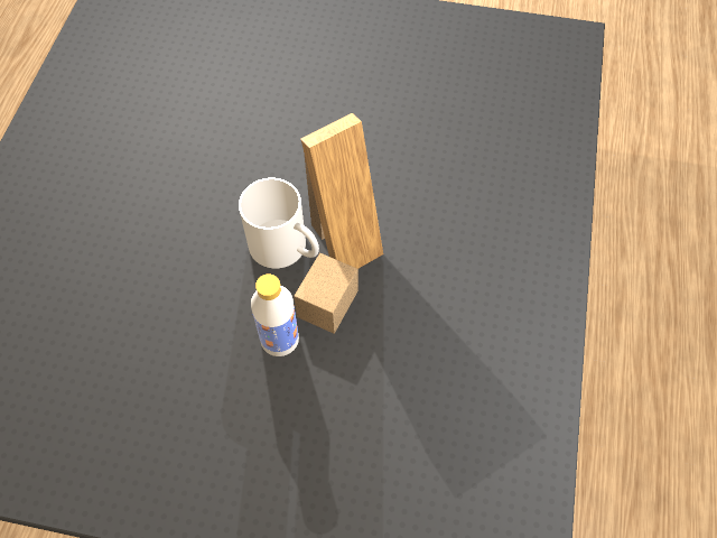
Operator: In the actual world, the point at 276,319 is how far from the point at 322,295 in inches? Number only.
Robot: 3.7
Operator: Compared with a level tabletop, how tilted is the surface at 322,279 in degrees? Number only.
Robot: 0
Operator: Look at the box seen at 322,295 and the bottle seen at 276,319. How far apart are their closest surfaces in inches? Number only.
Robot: 0.5
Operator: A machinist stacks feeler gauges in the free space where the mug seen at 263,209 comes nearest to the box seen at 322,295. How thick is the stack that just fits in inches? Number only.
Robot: 0.4
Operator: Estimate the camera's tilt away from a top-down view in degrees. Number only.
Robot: 30
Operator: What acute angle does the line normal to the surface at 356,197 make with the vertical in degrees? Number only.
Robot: 76
